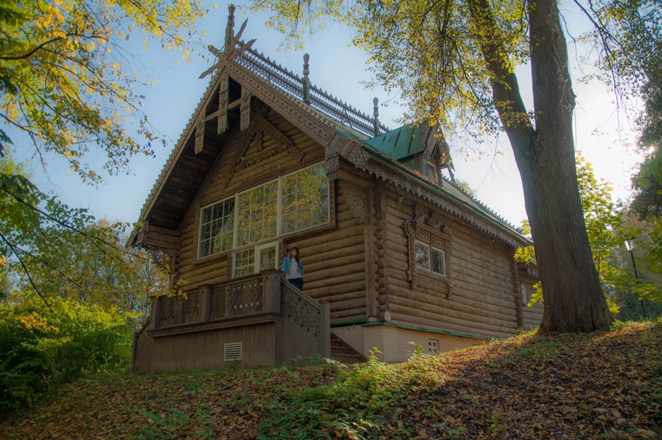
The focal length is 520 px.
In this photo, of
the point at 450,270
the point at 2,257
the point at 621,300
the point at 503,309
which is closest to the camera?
the point at 2,257

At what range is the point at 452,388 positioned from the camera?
7984 millimetres

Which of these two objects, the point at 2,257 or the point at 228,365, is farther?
the point at 228,365

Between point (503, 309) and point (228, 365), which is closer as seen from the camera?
point (228, 365)

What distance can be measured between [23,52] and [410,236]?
9.78 metres

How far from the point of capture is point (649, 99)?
12.9 meters

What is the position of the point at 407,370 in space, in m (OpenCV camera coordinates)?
(1.25, 2.48, 8.62)

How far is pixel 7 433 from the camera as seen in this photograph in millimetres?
10617

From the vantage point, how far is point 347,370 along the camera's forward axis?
904 cm

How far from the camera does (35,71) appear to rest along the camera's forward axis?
8.41 meters

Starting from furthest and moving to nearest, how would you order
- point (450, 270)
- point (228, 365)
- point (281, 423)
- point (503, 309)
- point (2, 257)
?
point (503, 309)
point (450, 270)
point (228, 365)
point (2, 257)
point (281, 423)

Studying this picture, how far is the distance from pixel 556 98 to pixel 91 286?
1080 cm

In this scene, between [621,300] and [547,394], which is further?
[621,300]

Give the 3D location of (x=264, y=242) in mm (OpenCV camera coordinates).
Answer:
(-1986, 669, 15656)

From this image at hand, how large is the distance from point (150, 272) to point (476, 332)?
102ft

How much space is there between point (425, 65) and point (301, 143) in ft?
13.7

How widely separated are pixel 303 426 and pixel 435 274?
29.8 ft

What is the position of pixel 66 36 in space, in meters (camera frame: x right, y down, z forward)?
(-4.18, -2.90, 8.30)

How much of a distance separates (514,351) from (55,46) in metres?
9.49

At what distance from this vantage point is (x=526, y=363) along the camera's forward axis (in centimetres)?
874

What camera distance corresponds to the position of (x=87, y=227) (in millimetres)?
9312

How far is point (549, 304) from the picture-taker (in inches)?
431

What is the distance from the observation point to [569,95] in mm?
11961
